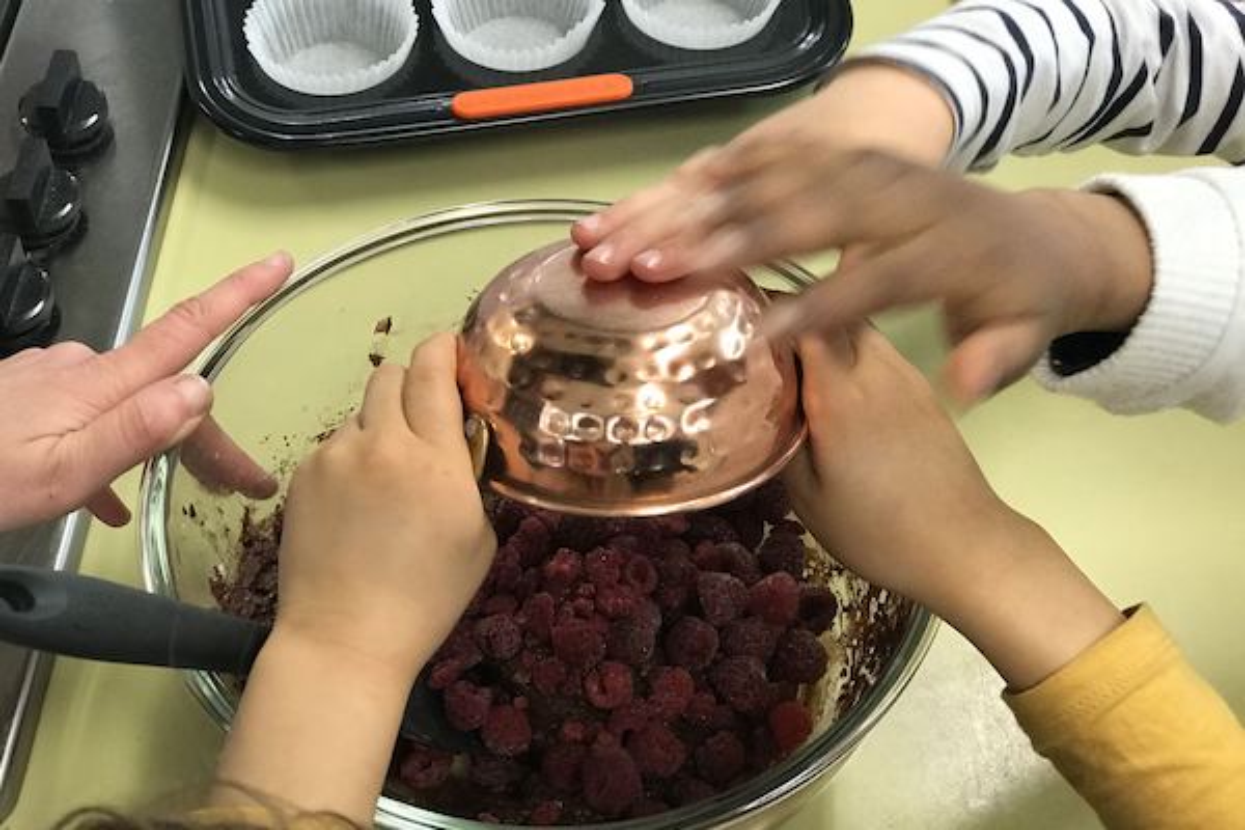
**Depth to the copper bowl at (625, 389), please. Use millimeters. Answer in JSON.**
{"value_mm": 661}

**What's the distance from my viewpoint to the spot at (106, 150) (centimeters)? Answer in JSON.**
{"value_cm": 95.9}

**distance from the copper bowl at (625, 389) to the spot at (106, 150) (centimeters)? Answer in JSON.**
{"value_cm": 40.3}

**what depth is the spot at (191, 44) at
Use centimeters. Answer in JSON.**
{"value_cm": 98.2}

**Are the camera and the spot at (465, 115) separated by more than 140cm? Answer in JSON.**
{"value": false}

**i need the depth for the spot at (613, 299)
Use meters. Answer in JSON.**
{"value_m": 0.667}

